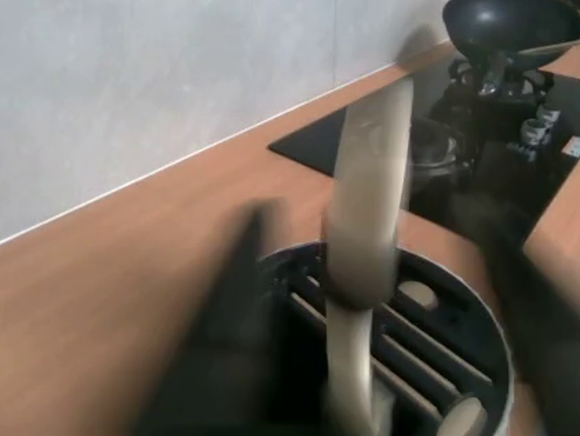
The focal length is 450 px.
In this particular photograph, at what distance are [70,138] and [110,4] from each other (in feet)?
0.480

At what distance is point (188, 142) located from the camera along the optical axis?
0.639m

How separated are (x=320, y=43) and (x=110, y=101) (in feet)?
1.246

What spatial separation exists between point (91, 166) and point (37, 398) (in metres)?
0.275

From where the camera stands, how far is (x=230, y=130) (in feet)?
2.263

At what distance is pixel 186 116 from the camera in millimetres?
618

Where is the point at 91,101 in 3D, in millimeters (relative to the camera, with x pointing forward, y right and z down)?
(512, -215, -127)

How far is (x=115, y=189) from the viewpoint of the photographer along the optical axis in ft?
1.908

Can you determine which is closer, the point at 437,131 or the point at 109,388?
the point at 109,388

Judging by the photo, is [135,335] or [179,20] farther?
[179,20]

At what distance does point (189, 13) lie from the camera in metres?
0.553

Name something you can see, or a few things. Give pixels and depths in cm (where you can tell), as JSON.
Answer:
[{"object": "handle", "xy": [365, 240]}, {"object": "dark wok", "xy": [513, 20], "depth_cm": 79.2}, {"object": "holder", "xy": [475, 378]}]

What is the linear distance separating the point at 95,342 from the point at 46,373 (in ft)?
0.136

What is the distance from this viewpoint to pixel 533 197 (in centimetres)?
58.5

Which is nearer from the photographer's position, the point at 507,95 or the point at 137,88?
the point at 137,88

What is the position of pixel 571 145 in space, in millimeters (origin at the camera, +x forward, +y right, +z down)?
(670, 445, -116)

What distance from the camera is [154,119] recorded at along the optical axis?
58.2 centimetres

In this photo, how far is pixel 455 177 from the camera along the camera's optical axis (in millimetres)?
617
